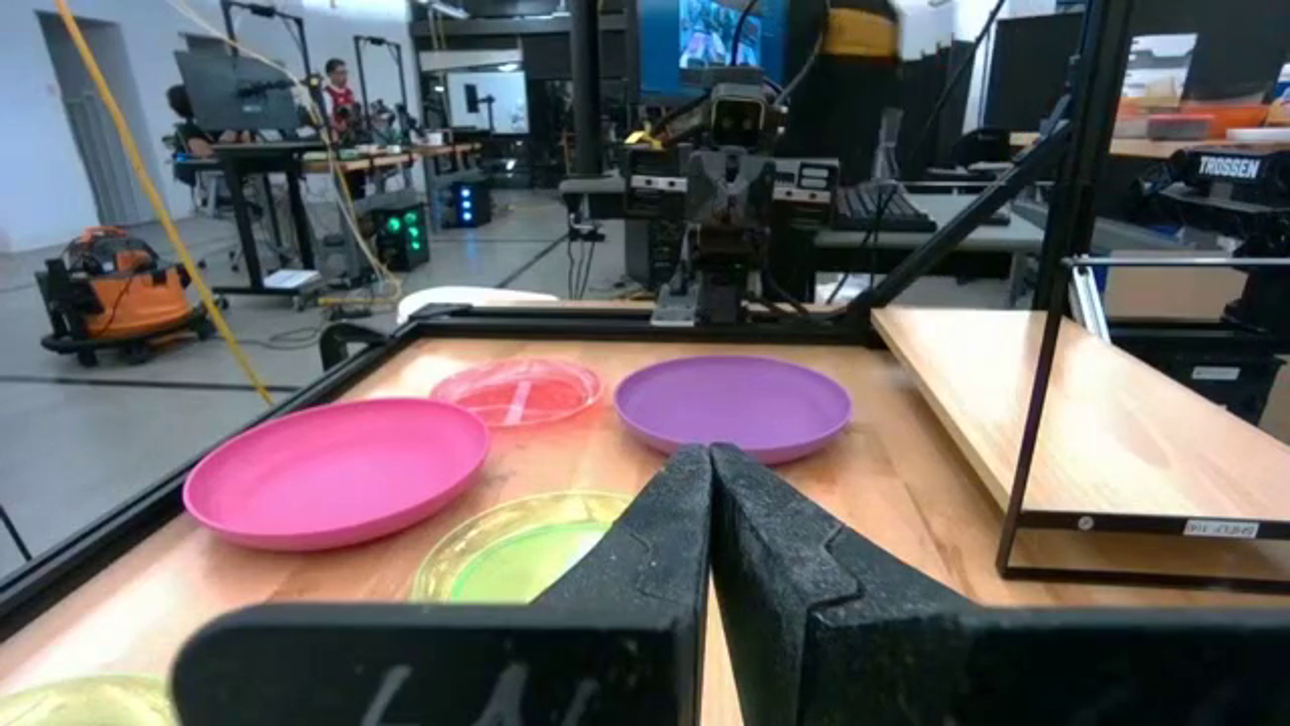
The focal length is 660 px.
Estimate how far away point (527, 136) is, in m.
5.10
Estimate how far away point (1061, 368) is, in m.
0.54
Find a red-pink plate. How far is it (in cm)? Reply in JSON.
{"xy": [347, 470], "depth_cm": 47.7}
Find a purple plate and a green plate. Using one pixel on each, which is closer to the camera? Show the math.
Purple plate: pixel (758, 404), depth ≈ 58.4 cm
Green plate: pixel (512, 547), depth ≈ 39.3 cm
Compare the depths: 39.3 < 58.4
Closer: green plate
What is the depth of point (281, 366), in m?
3.20
